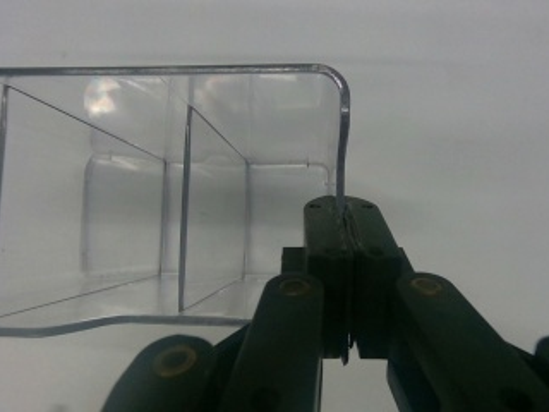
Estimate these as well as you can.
Question: Say the depth of pixel (297, 33). (Unit: inches)
Answer: Roughly 7.2 in from the viewpoint.

Question: Tell me how far into the scene pixel (76, 273) sits, measured from the camera. (Unit: inches)
Answer: It's 7.6 in away.

Question: From where this photo was taken, how far away is pixel (429, 351) in inches?
Answer: Somewhere near 2.2 in.

